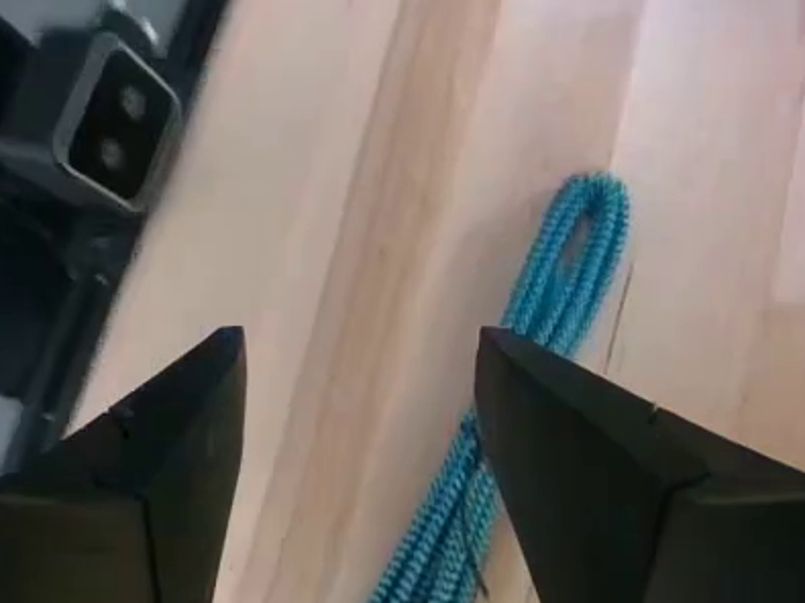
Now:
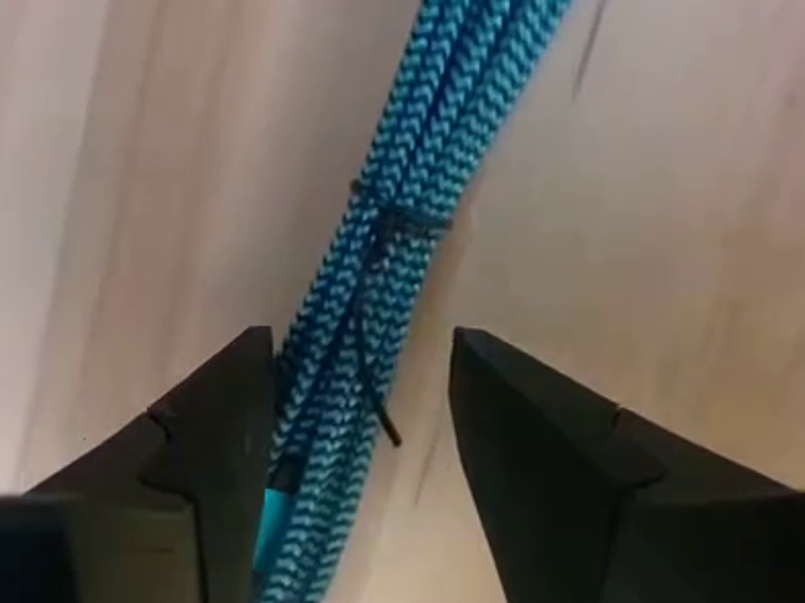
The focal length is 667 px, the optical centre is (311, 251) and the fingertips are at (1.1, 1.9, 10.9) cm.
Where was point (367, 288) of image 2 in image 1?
[468, 490]
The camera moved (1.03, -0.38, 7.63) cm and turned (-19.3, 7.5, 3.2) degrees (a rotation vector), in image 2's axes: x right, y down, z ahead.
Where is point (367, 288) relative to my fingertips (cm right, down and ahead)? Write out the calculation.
In image 1: (468, 490)
Lens distortion: too large to triangulate
Depth ~ 10.5 cm
Right of the camera = (x - centre x) * depth / focal length = (367 - 311) * 10.5 / 667 = 0.9 cm
Down from the camera = (y - centre y) * depth / focal length = (288 - 251) * 10.5 / 667 = 0.6 cm
Offset = (right, down, depth) - fingertips = (0.9, 0.6, 10.5) - (1.1, 1.9, 10.9) = (-0.2, -1.3, -0.4) cm
Would the fingertips close on that exact spot? maybe
